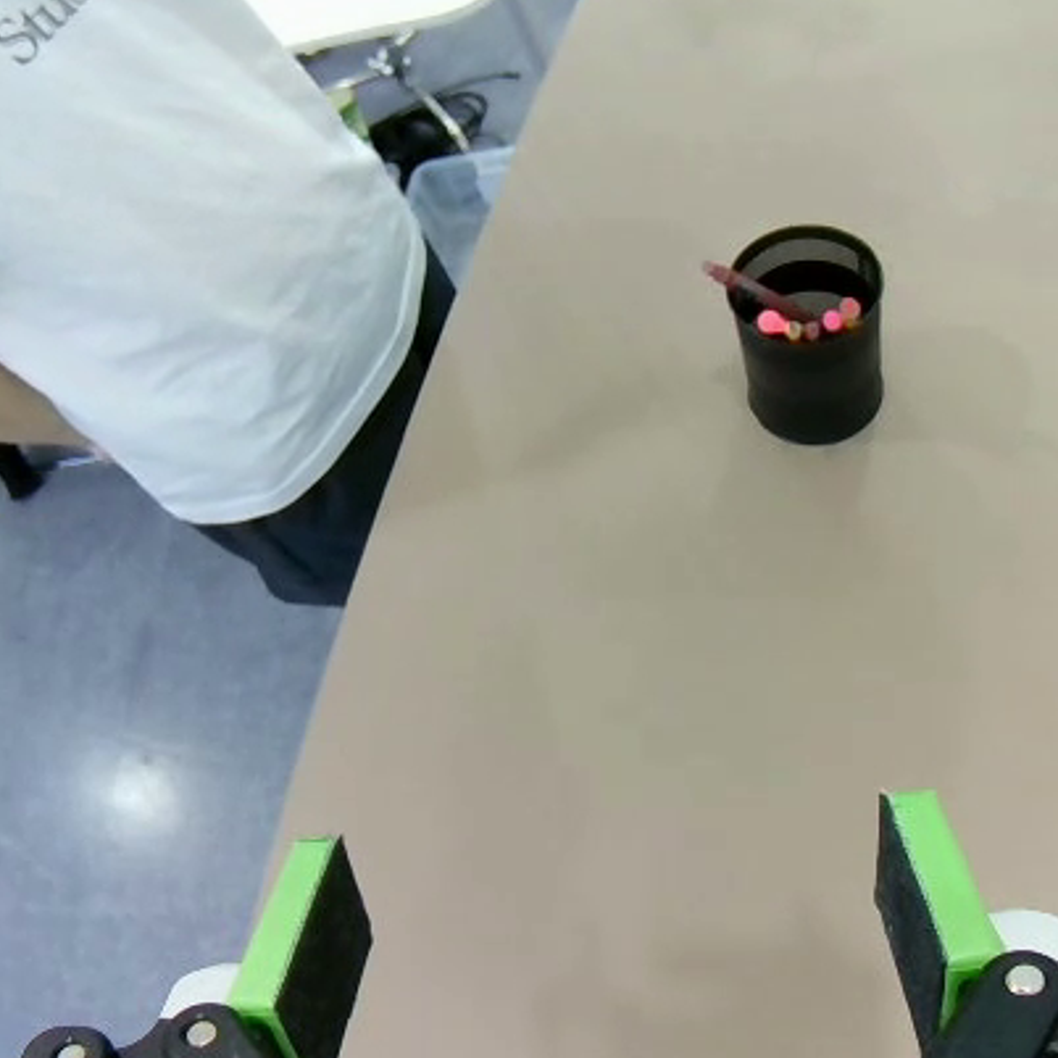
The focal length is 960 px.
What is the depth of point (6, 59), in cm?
41.9
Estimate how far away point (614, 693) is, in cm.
51.8
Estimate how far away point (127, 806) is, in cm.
166.3
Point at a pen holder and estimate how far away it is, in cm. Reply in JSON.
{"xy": [814, 390], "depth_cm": 49.8}
